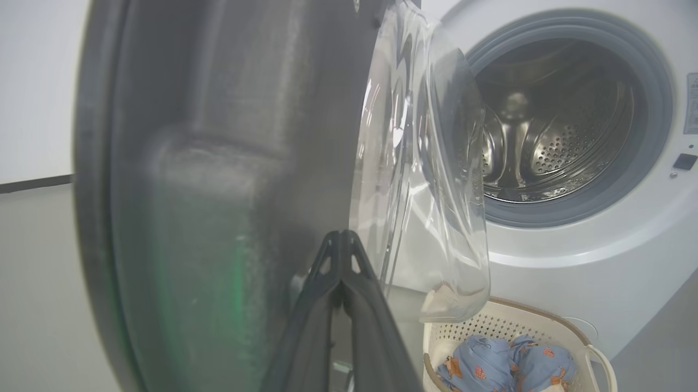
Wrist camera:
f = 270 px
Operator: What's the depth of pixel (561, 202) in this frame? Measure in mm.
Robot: Approx. 442 mm
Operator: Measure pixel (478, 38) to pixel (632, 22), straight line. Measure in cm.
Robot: Approx. 17.6 cm
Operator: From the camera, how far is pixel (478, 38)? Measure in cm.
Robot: Approx. 37.0 cm
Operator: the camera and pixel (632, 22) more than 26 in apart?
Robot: No
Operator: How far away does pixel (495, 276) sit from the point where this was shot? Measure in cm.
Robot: Approx. 51.9 cm
